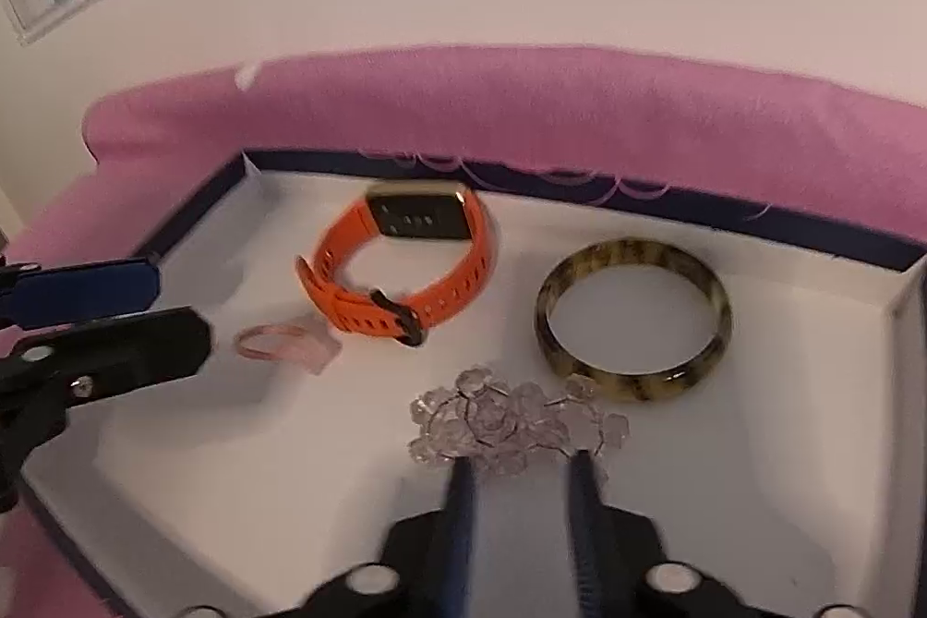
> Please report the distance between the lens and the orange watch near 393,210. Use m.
0.210 m.
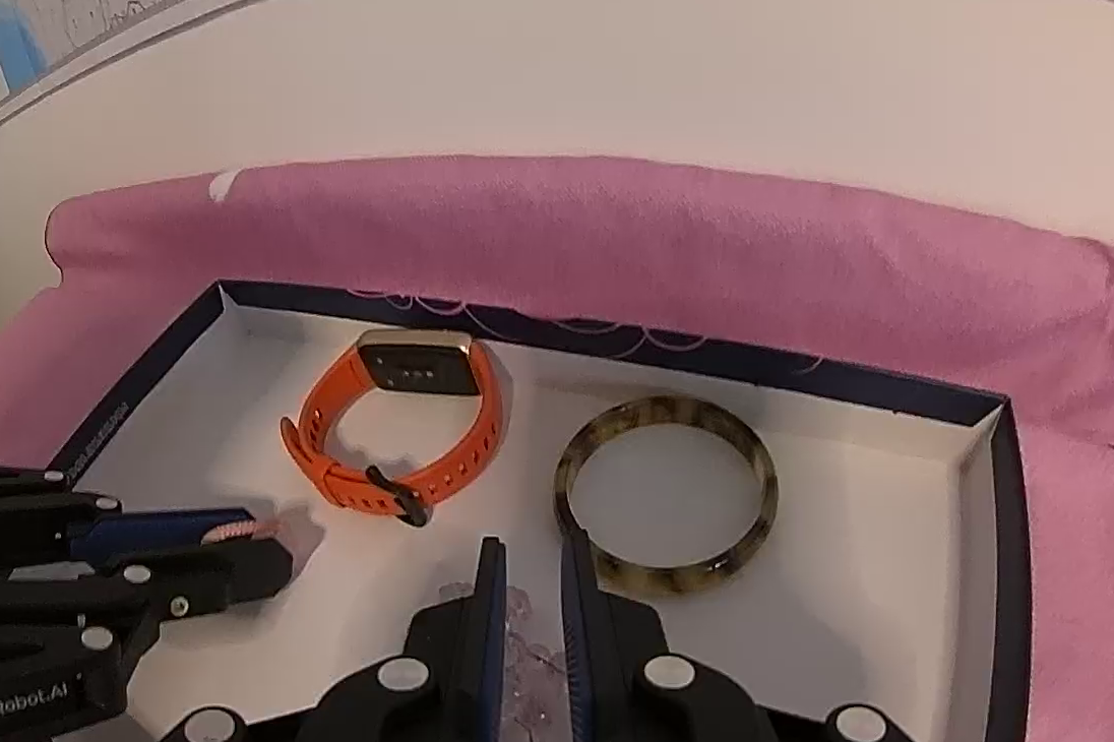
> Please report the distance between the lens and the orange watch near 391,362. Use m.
0.205 m.
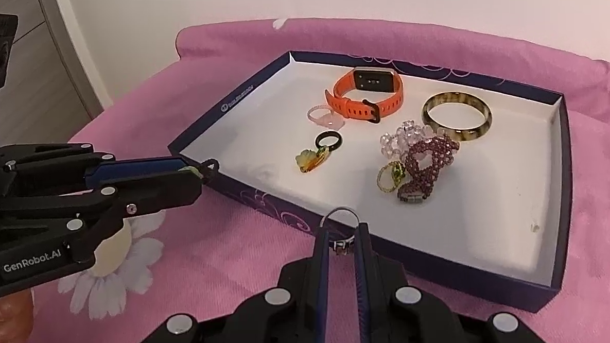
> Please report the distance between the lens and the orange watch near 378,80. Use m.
0.300 m.
